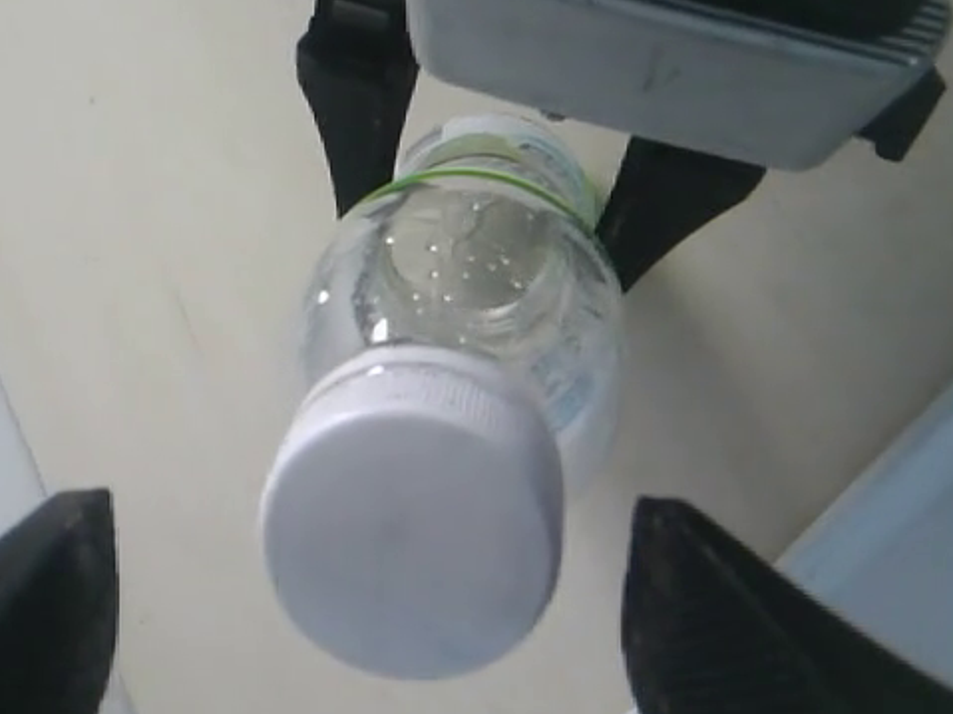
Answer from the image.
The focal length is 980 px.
### What is the Euclidean distance between the white tray at (906, 557) and the small round white bottle cap at (410, 514)? Use mm. A rough figure will do.
233 millimetres

### i need the depth for the small round white bottle cap at (410, 514)
Use mm. A rough figure will do.
115 millimetres

### Give me the range from the camera to the white tray at (906, 557). Use mm. A rough figure will do.
286 millimetres

### Width of the small round white bottle cap at (410, 514) please. Use mm. A rough figure will do.
36 millimetres

